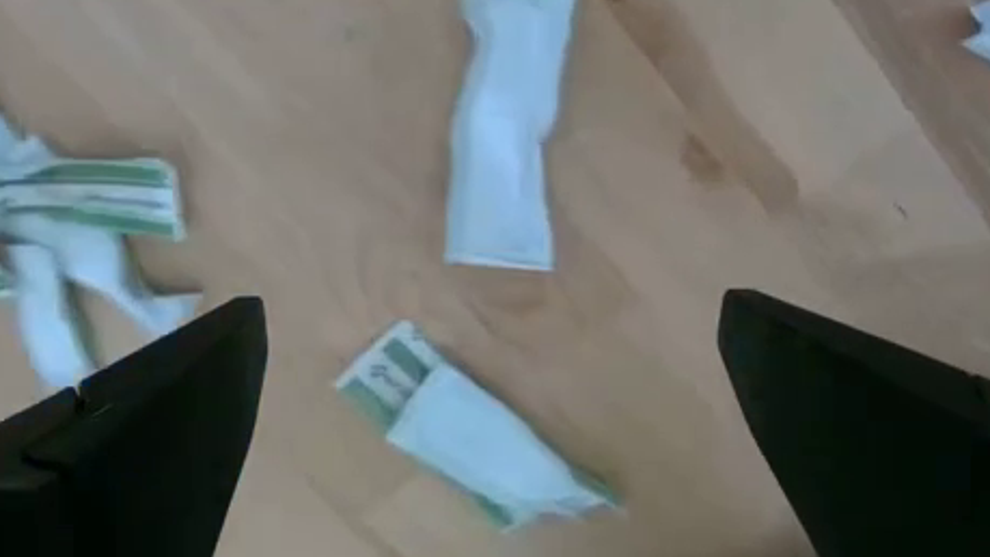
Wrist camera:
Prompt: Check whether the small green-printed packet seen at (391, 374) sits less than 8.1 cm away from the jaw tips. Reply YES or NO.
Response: NO

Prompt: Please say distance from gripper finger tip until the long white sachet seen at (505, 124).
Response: Something like 10.5 cm.

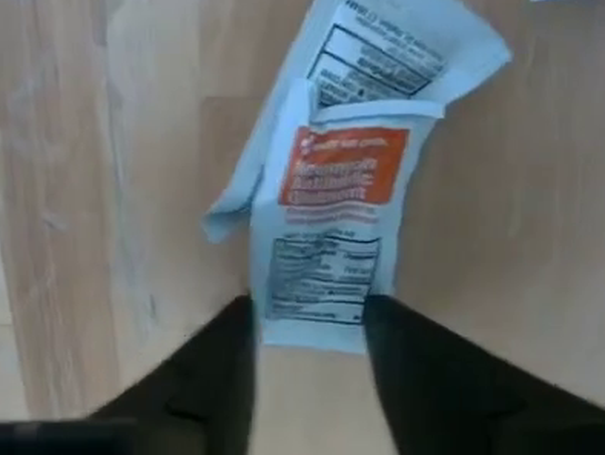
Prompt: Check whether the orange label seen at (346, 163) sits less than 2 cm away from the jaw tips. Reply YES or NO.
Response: NO

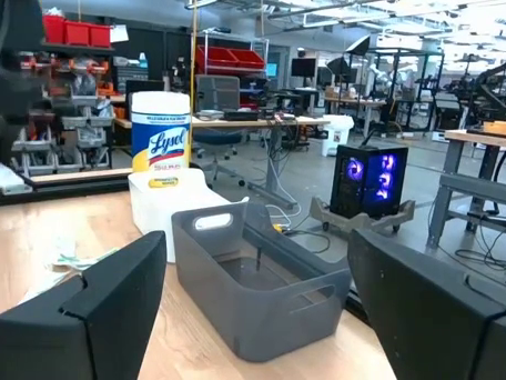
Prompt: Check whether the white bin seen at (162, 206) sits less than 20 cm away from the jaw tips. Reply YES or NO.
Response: NO

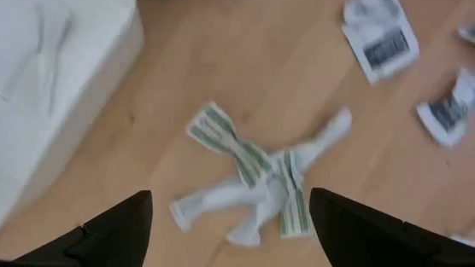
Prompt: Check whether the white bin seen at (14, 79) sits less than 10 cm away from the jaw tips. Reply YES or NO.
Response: NO

